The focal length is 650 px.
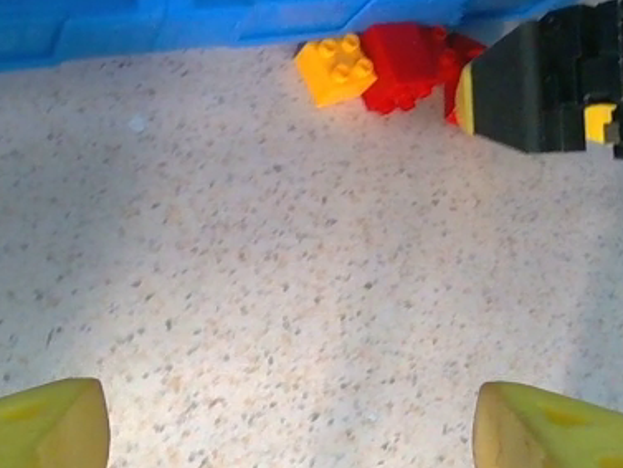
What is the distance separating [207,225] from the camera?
297 millimetres

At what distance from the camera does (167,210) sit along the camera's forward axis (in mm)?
291

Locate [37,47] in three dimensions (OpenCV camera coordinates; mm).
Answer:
(-111, -76, 250)

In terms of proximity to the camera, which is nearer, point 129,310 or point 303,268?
point 129,310

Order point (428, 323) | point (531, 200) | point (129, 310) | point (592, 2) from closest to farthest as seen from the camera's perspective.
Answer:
1. point (129, 310)
2. point (428, 323)
3. point (531, 200)
4. point (592, 2)

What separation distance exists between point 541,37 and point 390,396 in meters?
0.179

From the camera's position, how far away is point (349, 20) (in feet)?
1.077

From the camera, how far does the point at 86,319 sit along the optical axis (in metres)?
0.261

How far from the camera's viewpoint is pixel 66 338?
0.837 ft

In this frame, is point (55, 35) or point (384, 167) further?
point (384, 167)

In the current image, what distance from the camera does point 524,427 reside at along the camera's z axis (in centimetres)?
7.8

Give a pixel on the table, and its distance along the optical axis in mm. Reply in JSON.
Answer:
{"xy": [248, 329], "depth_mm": 292}

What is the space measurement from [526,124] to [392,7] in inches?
3.78

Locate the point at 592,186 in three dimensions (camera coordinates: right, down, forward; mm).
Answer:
(187, -32, 434)

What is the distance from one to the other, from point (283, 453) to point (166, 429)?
0.172ft

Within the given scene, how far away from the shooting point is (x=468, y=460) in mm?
323

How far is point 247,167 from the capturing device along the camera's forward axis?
0.317 meters

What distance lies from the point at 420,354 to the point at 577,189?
17.7 cm
